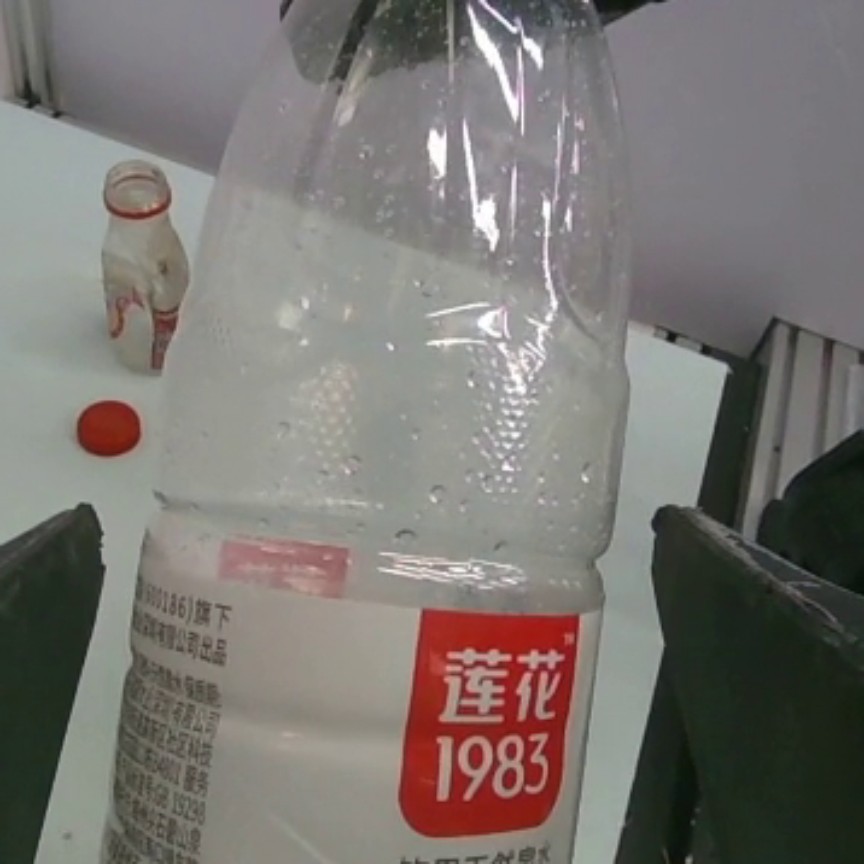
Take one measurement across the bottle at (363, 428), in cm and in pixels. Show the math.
Physical span ≈ 6.3 cm
Edge pixels: (167, 404), (619, 460)
Span in pixels = √((619 − 167)² + (460 − 404)²) = 455 px
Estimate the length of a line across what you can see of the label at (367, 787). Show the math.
Physical span ≈ 6.0 cm
Edge pixels: (116, 757), (576, 813)
Span in pixels = √((576 − 116)² + (813 − 757)²) = 463 px
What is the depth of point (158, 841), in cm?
11.1
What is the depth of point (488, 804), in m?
0.112
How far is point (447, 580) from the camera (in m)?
0.113
